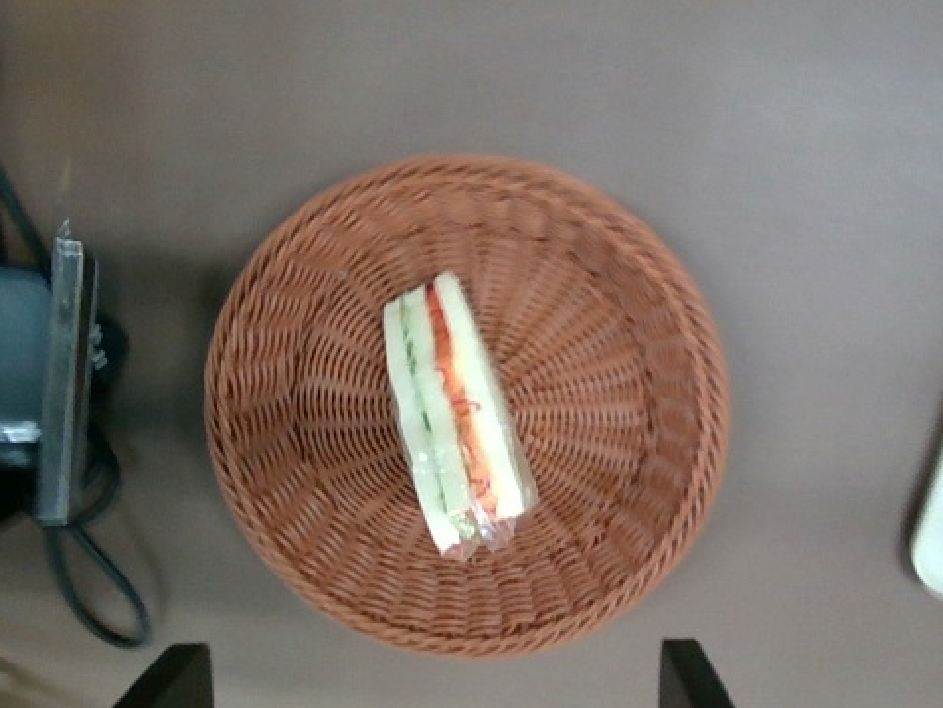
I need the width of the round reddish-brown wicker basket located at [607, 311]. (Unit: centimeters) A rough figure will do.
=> 29 centimeters
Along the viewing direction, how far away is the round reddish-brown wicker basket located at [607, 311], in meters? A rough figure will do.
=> 0.46 meters
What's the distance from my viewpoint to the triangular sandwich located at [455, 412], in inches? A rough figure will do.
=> 16 inches
